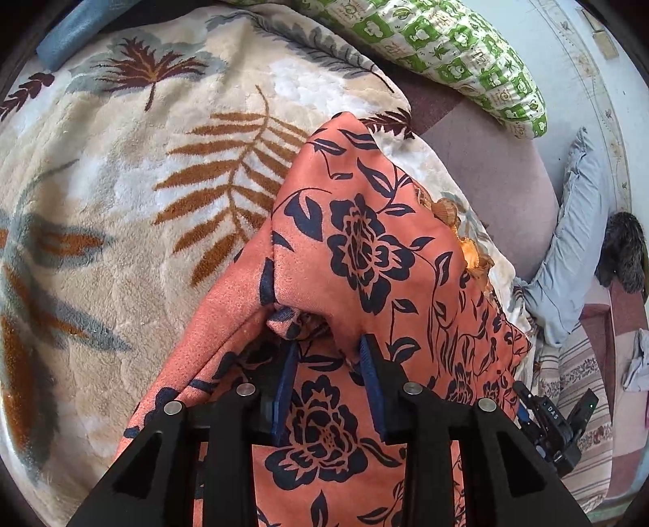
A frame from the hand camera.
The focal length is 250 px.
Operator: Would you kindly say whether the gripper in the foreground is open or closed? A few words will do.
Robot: It is open.
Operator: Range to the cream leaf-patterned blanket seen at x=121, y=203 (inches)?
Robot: 3.7 inches
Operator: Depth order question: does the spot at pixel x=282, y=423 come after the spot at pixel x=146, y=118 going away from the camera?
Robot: no
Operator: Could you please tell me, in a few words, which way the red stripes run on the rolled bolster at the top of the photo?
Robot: No stripes; it's green and white with cartoon-like pictures.
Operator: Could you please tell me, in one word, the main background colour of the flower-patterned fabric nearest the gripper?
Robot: Orange
